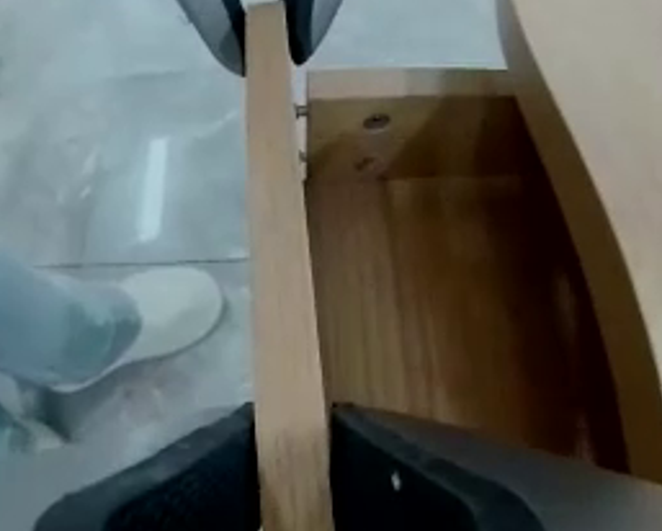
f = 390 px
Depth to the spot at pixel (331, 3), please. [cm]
Its depth is about 14 cm.

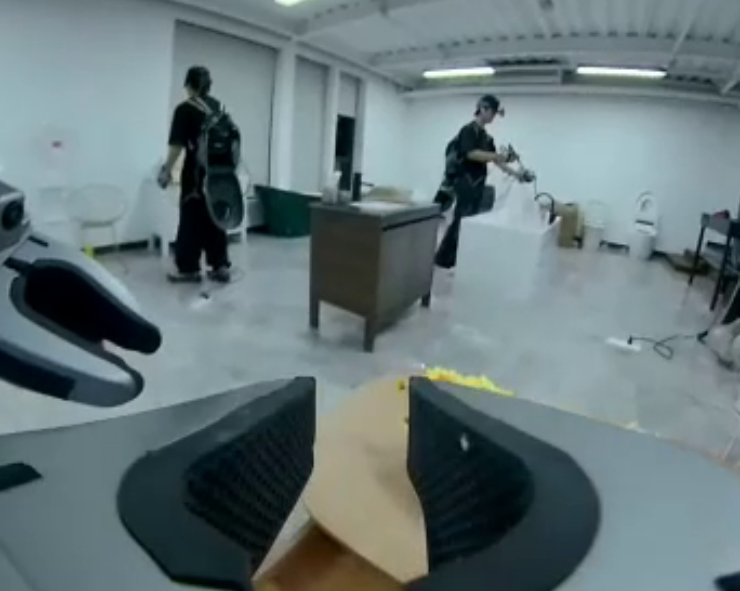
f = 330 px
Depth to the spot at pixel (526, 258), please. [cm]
Its depth is about 252 cm.

